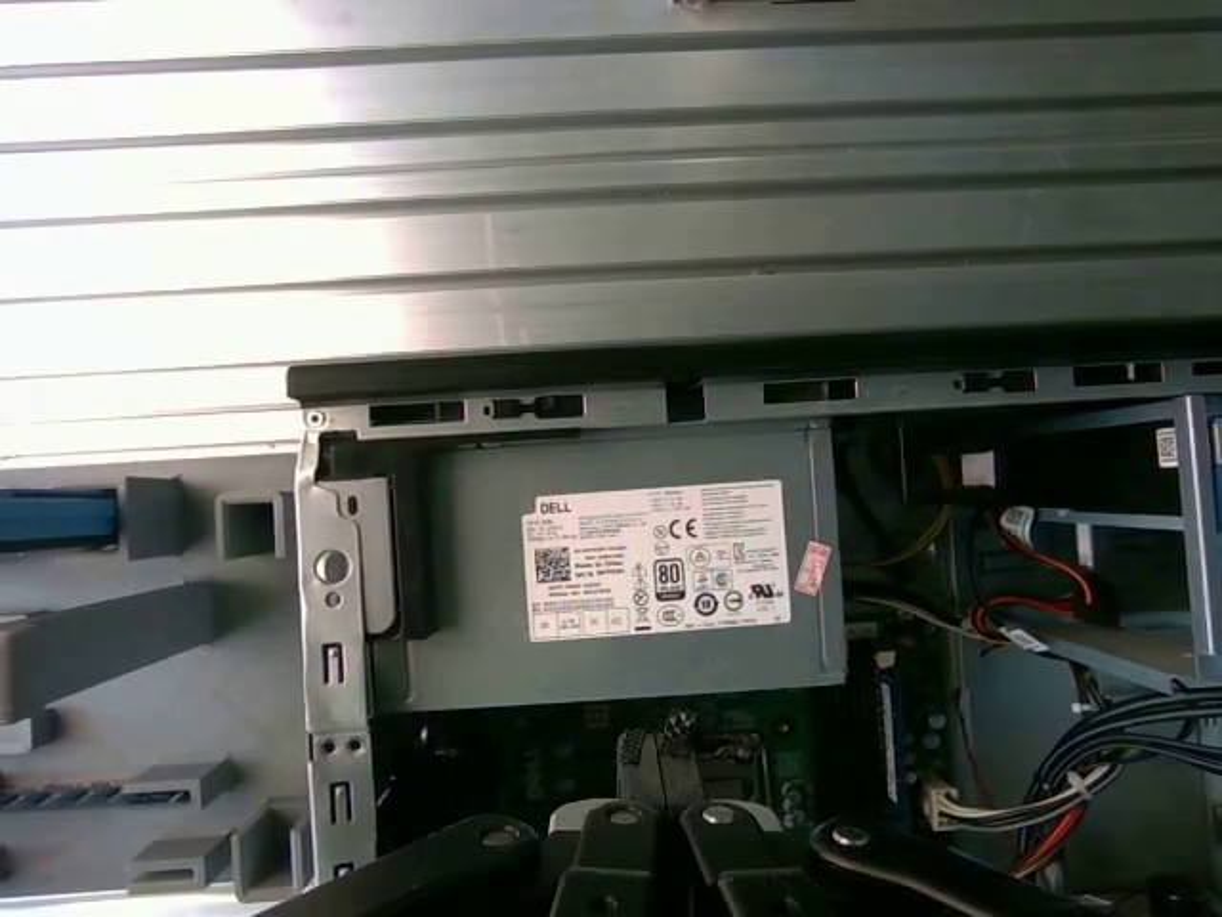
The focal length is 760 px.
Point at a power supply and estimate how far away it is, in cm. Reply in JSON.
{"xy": [631, 575], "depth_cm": 22.2}
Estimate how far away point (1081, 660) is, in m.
0.274
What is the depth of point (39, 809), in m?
0.347
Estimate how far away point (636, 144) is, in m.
0.383
